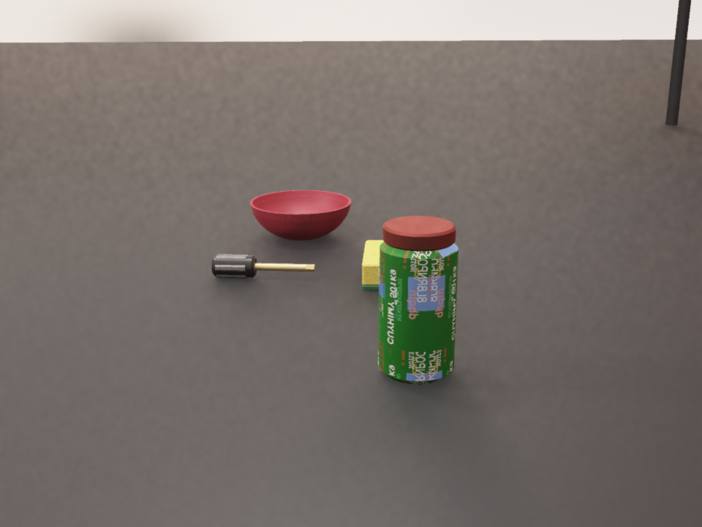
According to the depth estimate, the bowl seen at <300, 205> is 126 cm from the camera.
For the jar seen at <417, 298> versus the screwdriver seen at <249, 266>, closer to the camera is the jar.
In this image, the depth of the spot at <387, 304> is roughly 74 cm.
